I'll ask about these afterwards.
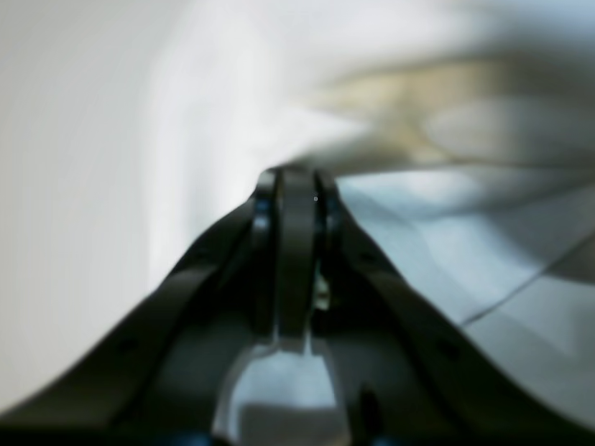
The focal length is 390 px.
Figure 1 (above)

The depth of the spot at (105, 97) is 154 mm.
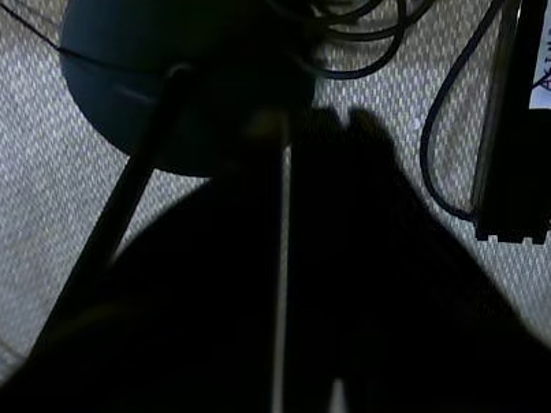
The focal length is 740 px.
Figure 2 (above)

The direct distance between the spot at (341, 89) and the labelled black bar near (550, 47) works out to 187 mm.
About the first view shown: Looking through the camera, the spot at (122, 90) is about 153 mm away.
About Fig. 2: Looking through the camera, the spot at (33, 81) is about 730 mm away.
